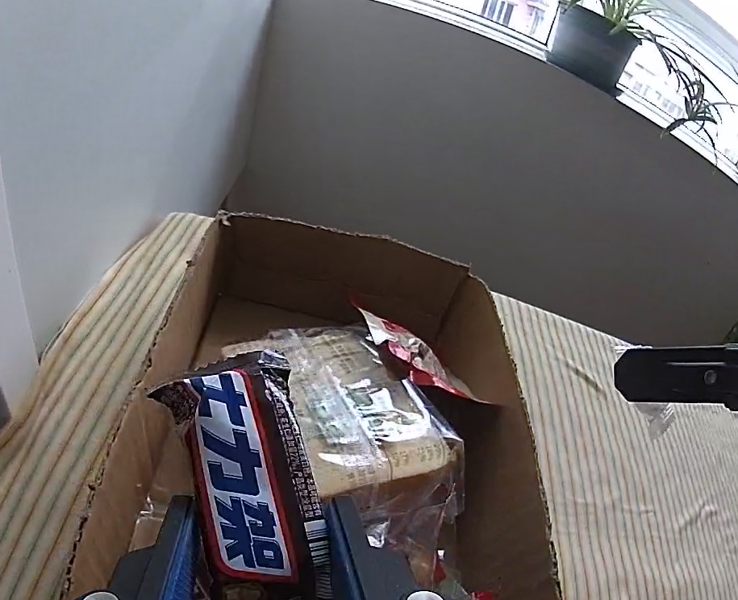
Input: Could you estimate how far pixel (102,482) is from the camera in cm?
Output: About 13.5 centimeters
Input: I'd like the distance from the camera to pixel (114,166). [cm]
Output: About 27.6 centimeters
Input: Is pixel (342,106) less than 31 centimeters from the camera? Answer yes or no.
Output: No
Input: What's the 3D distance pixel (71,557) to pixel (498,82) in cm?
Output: About 79.1 centimeters
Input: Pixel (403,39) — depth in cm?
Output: About 68.0 centimeters
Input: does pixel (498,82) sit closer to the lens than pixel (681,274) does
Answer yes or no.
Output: Yes
